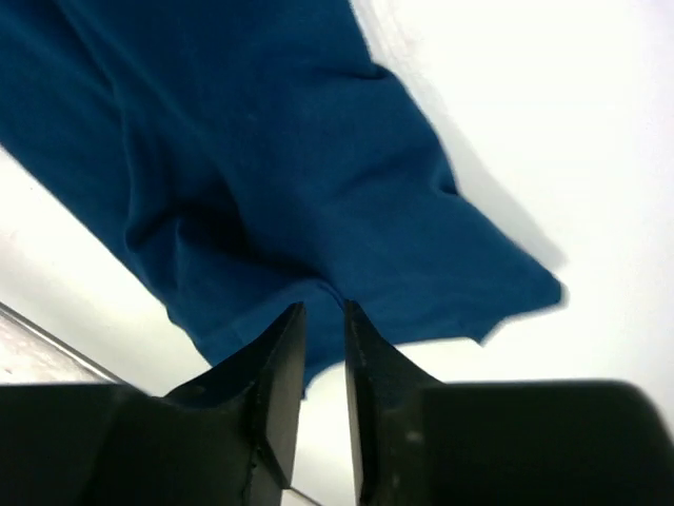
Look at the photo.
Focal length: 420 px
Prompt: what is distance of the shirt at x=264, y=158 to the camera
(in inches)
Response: 7.8 inches

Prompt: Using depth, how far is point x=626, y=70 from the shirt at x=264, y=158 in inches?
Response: 6.5 inches

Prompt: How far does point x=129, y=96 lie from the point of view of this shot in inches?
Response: 7.4 inches

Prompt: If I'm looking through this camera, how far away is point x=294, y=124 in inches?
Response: 7.5 inches

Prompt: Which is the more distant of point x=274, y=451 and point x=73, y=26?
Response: Point x=73, y=26

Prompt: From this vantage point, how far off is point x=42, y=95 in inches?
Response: 7.6 inches

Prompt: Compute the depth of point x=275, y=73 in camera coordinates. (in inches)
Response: 7.1 inches

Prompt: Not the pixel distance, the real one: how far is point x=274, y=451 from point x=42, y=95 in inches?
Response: 8.1 inches

